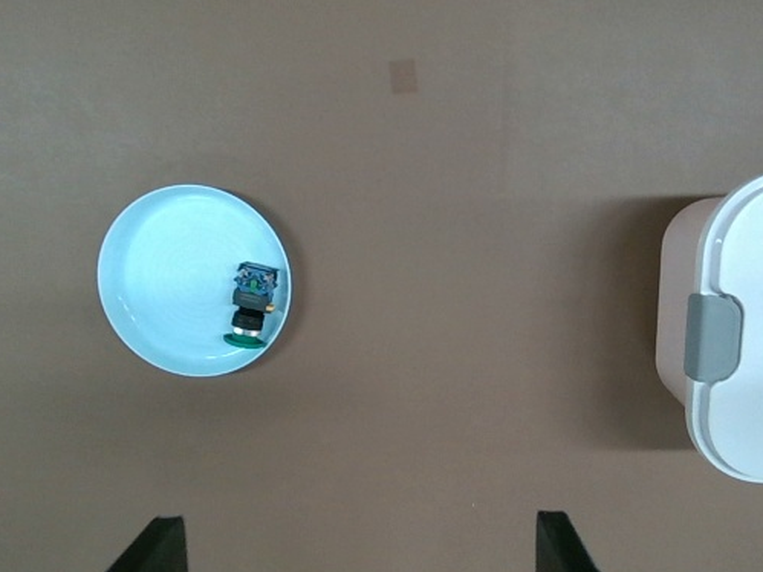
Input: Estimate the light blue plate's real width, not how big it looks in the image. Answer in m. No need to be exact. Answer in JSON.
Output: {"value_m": 0.18}
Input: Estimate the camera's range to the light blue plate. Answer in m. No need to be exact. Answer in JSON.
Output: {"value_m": 0.57}
